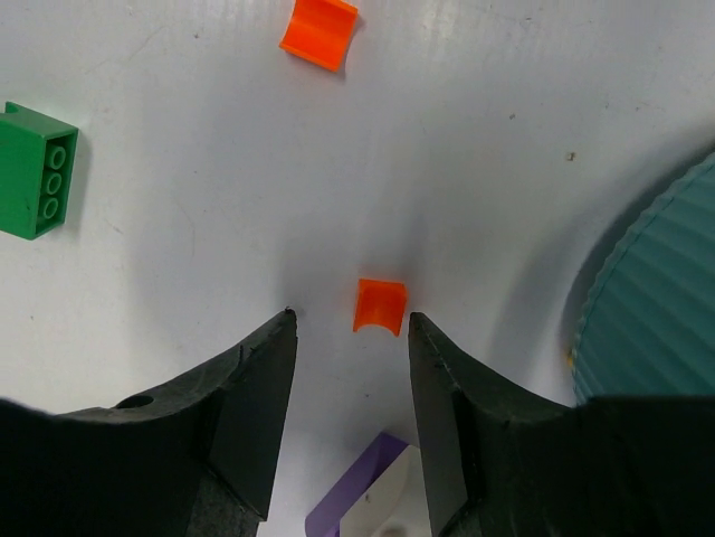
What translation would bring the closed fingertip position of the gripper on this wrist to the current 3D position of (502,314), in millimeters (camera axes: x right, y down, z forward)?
(53, -1, 7)

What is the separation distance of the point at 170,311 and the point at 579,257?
141 millimetres

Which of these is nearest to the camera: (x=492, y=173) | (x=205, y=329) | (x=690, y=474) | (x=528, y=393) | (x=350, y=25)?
(x=690, y=474)

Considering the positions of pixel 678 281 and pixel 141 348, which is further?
pixel 141 348

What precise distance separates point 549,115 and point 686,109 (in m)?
0.041

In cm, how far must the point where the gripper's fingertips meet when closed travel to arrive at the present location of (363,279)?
1.5

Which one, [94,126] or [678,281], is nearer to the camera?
[678,281]

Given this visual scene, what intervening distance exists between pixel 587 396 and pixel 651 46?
100 mm

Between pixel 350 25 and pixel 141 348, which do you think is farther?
pixel 141 348

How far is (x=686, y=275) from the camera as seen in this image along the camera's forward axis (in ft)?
0.316

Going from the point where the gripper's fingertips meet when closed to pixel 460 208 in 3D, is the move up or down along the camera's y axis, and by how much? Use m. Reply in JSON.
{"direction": "up", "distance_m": 0.037}

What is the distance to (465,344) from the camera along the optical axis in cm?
16.1

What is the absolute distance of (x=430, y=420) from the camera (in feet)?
0.315

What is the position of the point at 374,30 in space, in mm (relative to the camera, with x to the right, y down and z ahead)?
(2, -63, 117)

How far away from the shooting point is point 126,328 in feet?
0.508

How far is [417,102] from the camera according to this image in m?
0.125

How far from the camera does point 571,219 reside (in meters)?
0.141

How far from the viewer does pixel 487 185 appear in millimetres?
136

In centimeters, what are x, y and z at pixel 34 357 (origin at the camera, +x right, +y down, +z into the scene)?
(-12.2, 3.3, 15.9)

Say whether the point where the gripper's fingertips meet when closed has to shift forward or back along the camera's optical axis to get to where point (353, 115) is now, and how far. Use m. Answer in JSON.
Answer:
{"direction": "back", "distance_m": 0.023}

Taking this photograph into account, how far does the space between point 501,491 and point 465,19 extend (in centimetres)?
11.3

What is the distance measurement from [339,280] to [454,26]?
83mm

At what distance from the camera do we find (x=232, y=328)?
15.6 cm

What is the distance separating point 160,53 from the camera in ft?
0.387

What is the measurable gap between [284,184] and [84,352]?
9.9cm

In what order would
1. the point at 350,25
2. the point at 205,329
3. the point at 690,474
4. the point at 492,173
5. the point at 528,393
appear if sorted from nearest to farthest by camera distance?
the point at 690,474, the point at 528,393, the point at 350,25, the point at 492,173, the point at 205,329

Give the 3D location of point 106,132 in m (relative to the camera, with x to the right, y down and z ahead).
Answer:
(-0.075, -0.039, 0.127)
